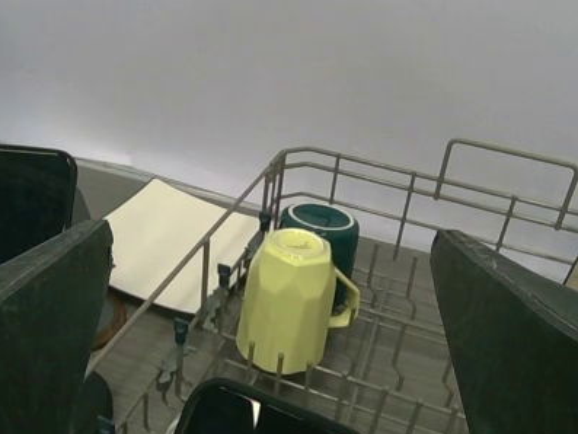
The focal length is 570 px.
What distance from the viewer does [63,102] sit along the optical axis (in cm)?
88.8

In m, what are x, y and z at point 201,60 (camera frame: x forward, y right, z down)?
(0.780, -0.122, -0.219)

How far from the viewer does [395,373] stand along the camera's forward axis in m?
0.579

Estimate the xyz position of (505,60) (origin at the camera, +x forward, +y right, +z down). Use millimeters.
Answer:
(666, 257, -186)

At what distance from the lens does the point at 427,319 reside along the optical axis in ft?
2.147

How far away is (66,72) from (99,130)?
0.336 feet

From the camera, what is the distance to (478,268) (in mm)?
117

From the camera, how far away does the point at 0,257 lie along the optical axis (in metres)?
0.377

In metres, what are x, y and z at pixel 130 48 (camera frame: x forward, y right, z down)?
(0.803, -0.230, -0.243)

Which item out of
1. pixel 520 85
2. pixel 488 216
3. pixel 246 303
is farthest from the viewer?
pixel 488 216

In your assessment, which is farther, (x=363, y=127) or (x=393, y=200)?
(x=393, y=200)

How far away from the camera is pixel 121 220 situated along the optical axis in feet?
2.430

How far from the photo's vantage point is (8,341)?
96mm

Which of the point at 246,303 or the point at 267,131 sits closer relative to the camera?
the point at 246,303

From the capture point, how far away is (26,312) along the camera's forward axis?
10.2cm

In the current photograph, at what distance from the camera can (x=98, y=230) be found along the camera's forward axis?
0.141 metres

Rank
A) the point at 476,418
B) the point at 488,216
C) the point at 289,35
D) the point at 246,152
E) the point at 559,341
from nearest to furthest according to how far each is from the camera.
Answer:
the point at 559,341, the point at 476,418, the point at 289,35, the point at 488,216, the point at 246,152

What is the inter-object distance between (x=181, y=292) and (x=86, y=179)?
1.009 ft

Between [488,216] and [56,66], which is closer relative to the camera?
[488,216]

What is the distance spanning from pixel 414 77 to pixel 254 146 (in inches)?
9.87

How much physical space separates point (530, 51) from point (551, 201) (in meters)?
0.202

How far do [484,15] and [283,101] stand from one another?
278 millimetres

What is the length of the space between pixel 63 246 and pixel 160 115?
2.478 ft
